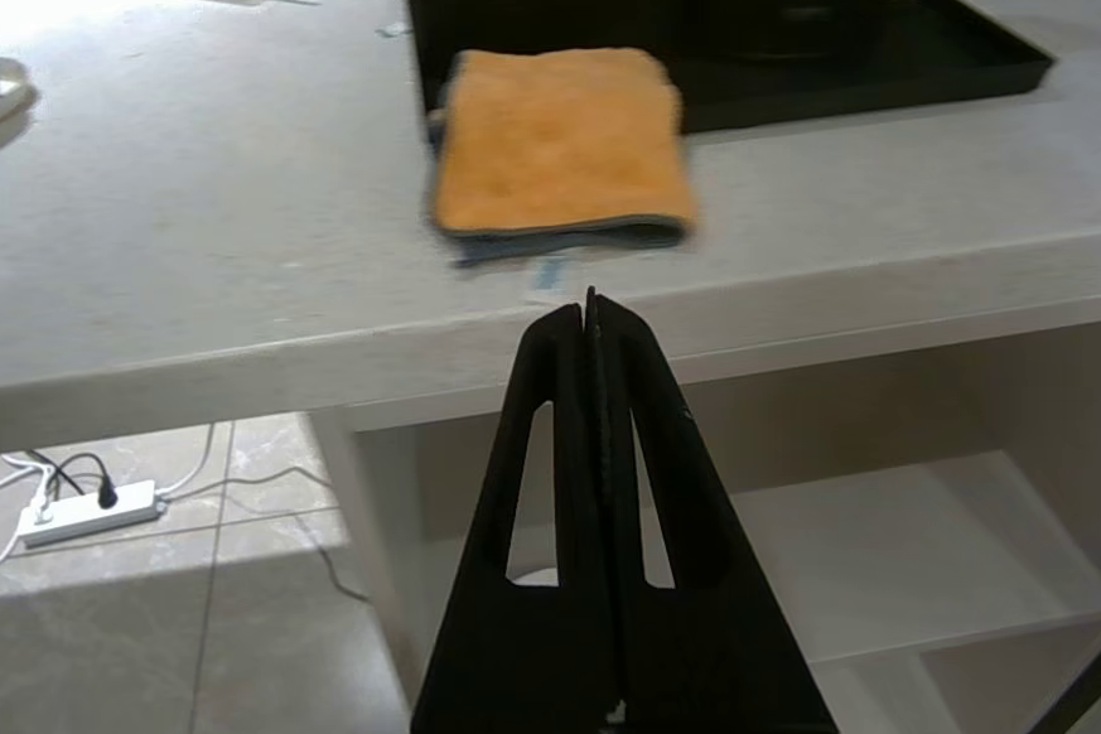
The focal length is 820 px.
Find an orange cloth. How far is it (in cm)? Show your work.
Location: (563, 159)
Edges: (446, 142), (678, 139)
Span in pixels = √((678 - 446)² + (142 - 139)²) = 232 px
Real span ≈ 11.4 cm
Depth = focal length · real span / span in pixels = 820 · 11.4 / 232 = 40.3 cm
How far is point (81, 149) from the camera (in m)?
0.462
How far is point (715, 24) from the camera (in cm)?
49.5
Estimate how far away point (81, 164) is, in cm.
44.7
